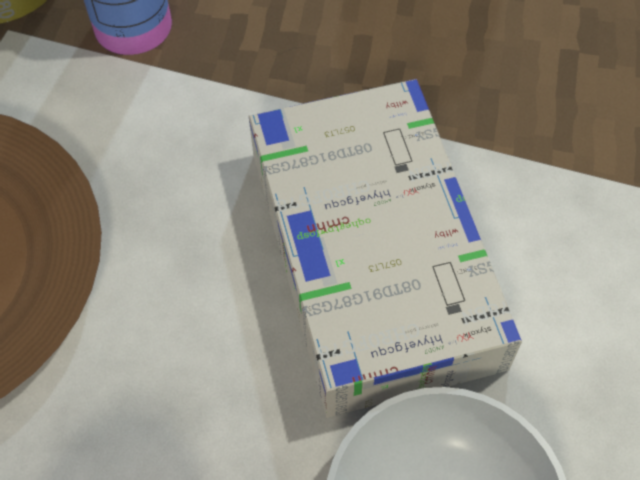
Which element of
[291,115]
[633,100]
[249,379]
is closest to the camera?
[249,379]

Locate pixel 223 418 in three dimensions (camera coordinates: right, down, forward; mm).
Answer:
(-46, 86, 444)

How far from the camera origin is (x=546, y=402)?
44.6cm

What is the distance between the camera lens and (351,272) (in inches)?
17.30

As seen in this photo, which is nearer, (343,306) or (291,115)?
(343,306)

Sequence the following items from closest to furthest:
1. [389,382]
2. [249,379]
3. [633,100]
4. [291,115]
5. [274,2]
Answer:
[389,382] < [249,379] < [291,115] < [633,100] < [274,2]

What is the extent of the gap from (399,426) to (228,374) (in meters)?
0.089

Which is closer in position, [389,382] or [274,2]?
[389,382]

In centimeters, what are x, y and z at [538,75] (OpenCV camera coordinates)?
(12.9, -9.7, 54.5)

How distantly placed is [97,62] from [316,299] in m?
0.223

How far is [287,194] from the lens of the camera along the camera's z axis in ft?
1.514

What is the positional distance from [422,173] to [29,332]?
8.27 inches

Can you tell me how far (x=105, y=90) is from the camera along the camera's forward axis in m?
0.542

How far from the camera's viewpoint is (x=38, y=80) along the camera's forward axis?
1.793 feet

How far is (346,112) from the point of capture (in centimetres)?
48.6

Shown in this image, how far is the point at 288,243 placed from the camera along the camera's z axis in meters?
0.448

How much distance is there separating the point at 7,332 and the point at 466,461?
23.1 cm

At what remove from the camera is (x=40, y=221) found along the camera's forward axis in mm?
489

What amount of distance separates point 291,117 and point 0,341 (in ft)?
0.605

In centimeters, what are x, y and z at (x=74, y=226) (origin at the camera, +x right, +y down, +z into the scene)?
(-12.8, -0.7, 48.3)

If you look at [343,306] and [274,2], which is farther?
[274,2]

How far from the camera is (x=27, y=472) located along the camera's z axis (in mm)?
432

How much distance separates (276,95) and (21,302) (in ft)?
0.608
